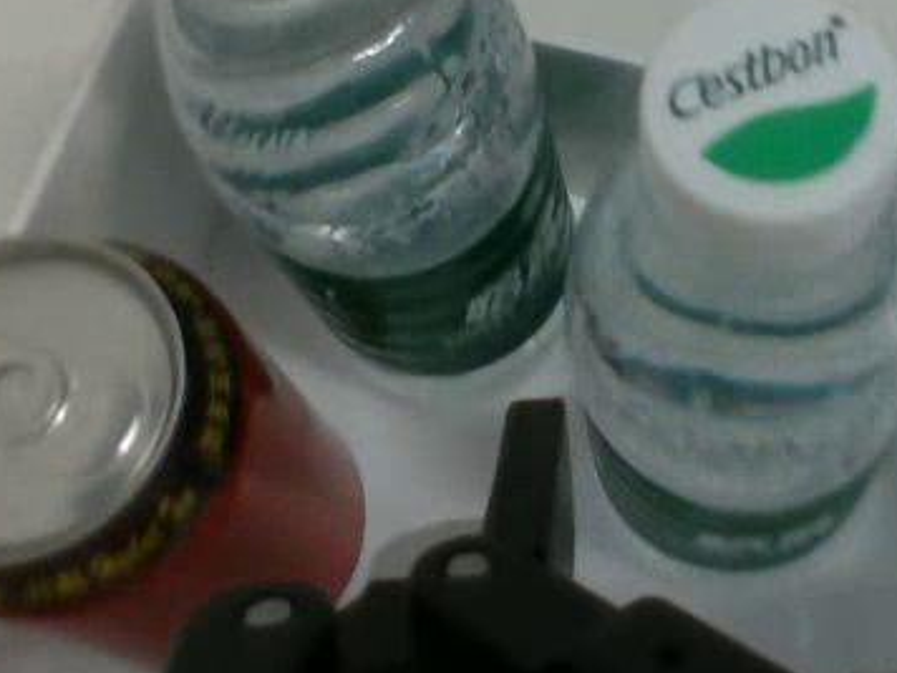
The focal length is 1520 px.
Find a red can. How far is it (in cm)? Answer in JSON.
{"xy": [64, 434], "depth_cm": 23.8}
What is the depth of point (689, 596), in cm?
32.8
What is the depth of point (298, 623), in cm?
12.6
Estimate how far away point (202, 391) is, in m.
0.244
